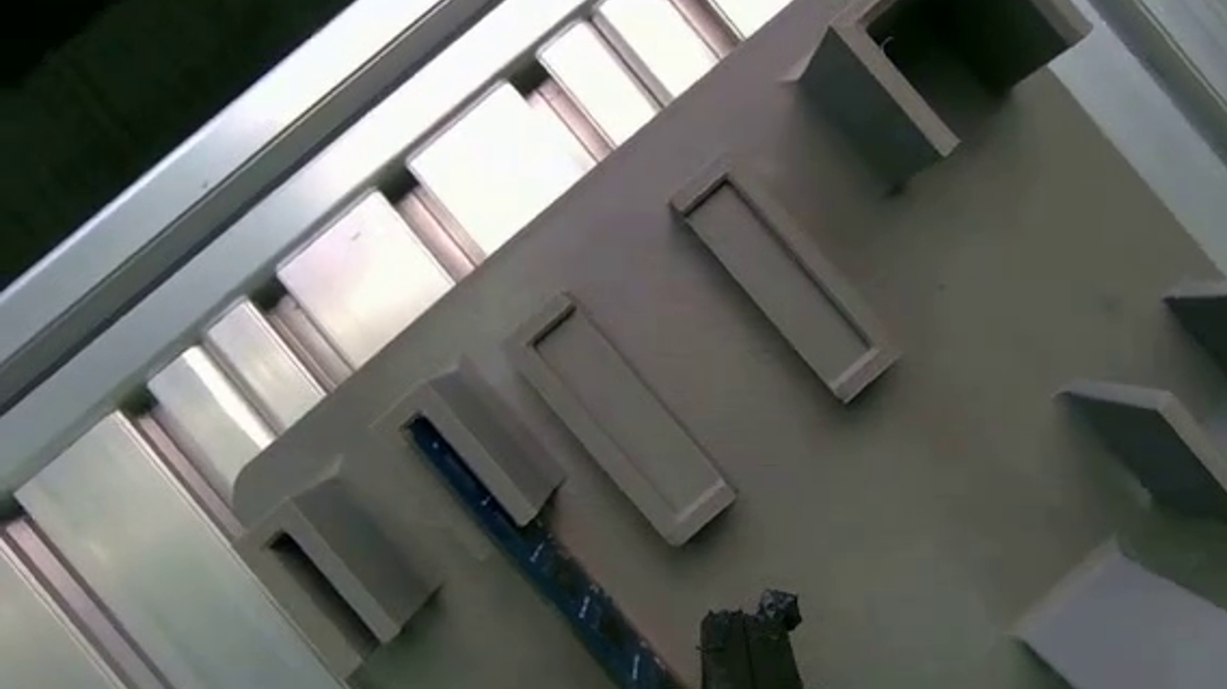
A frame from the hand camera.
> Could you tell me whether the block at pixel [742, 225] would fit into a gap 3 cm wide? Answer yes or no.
Yes.
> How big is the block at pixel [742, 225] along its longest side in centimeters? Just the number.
5.8
